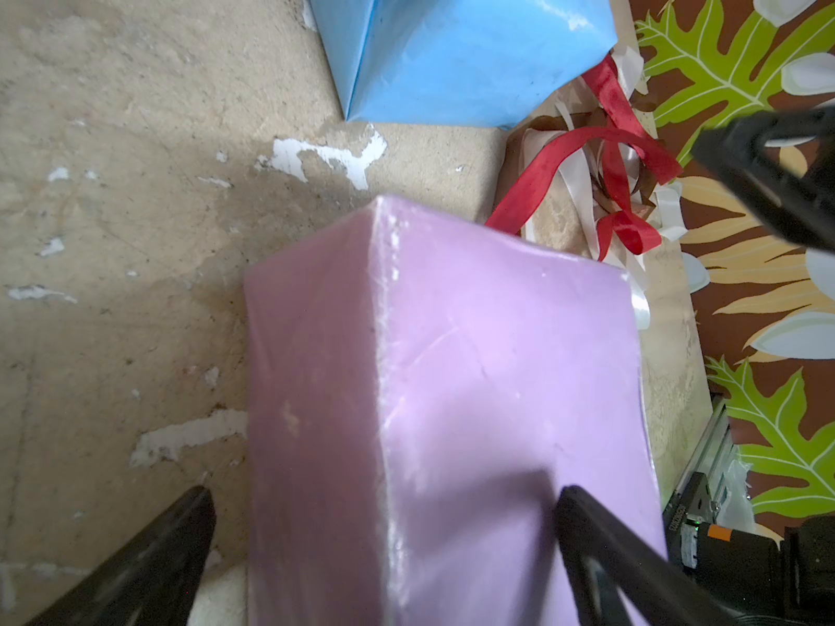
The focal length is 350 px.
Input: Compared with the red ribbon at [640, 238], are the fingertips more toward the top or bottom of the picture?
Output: bottom
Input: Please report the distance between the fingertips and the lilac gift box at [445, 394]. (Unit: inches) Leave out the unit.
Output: 1.6
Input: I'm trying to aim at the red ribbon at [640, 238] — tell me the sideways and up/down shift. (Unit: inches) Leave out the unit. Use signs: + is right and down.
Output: (8.8, 0.0)
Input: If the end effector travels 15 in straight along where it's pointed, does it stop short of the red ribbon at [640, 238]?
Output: no
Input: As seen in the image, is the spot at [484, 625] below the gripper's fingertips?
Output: yes
